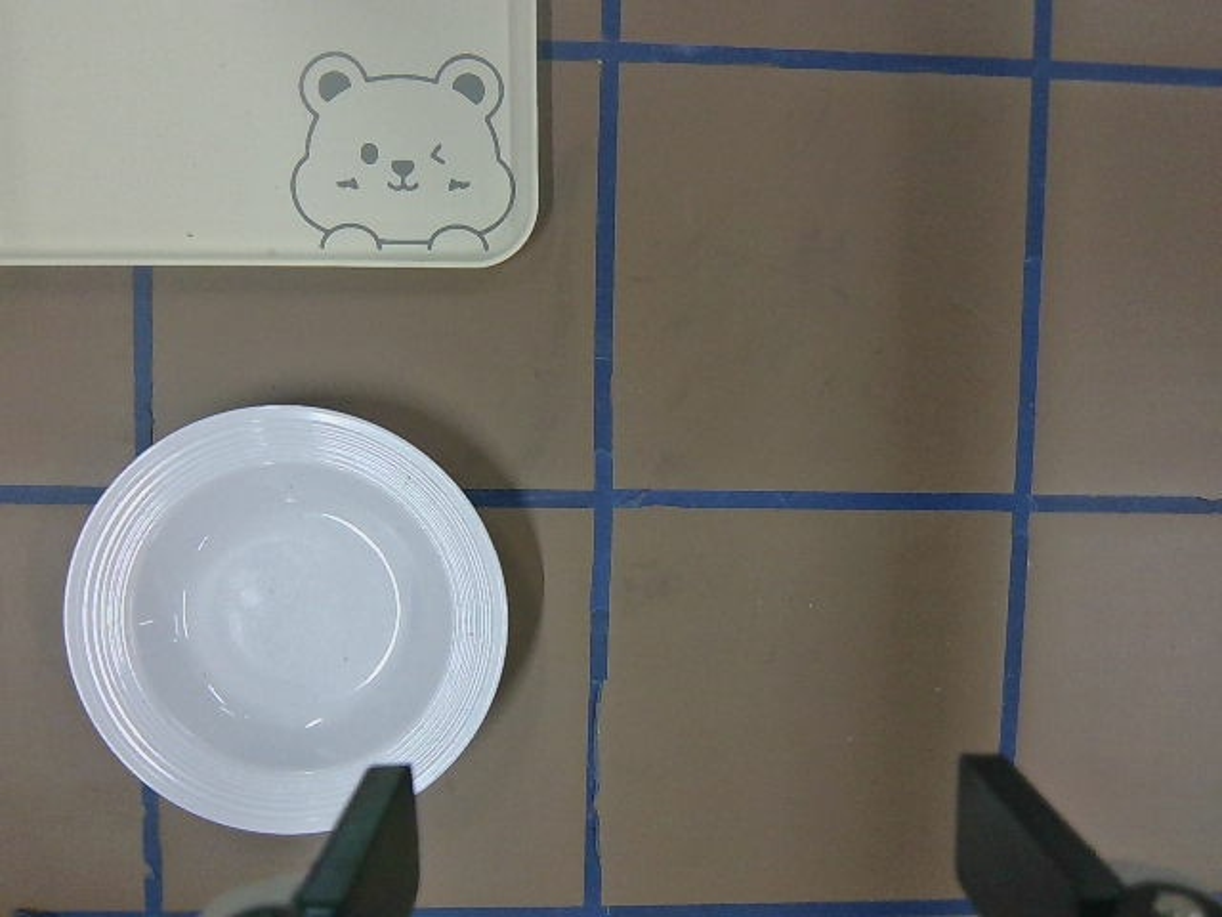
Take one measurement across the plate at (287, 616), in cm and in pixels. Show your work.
Actual size ≈ 22.4 cm
Edge pixels: (85, 703), (484, 529)
Size in pixels = sqrt((484 - 85)^2 + (703 - 529)^2) = 435 px
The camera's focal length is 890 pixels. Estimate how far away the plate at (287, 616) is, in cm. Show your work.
Depth = focal length * actual size / size in pixels = 890 * 22.4 / 435 = 45.8 cm
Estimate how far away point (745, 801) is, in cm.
51.0
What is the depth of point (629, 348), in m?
0.486
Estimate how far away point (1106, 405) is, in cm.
50.3
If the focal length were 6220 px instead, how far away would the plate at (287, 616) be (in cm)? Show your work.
Depth = focal length * actual size / size in pixels = 6220 * 22.4 / 435 = 320.3 cm
